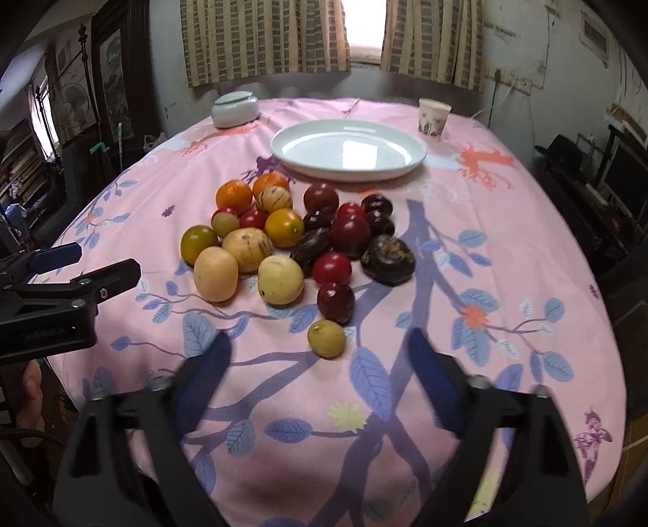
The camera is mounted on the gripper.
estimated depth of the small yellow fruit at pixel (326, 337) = 16.1 centimeters
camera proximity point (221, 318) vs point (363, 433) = point (363, 433)
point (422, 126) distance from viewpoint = 44.8 centimeters
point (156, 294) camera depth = 21.1 centimeters
